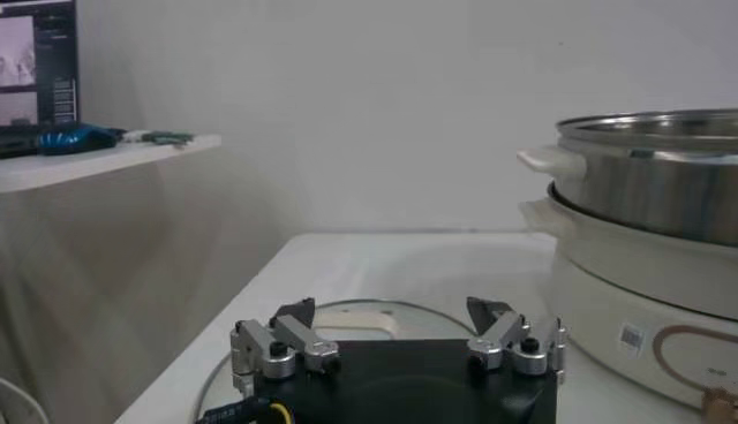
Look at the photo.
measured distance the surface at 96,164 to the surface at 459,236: 558 millimetres
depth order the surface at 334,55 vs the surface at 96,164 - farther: the surface at 334,55
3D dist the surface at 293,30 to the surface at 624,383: 691 millimetres
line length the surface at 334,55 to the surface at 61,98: 476 millimetres
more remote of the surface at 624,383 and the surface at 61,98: the surface at 61,98
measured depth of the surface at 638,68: 605 millimetres
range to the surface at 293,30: 671 millimetres
